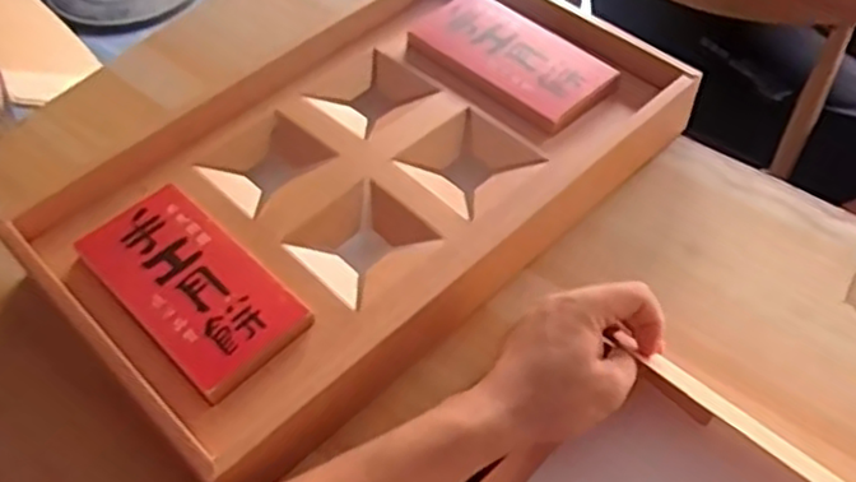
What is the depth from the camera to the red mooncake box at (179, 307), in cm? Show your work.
Edges: (124, 210), (264, 363)
Physical size across the line of sight ≈ 14.2 cm
Size in pixels = √((264 − 124)² + (363 − 210)²) = 207 px
Focal length ≈ 800 px
Depth = focal length × physical size ÷ size in pixels = 800 × 14.2 ÷ 207 = 54.9 cm
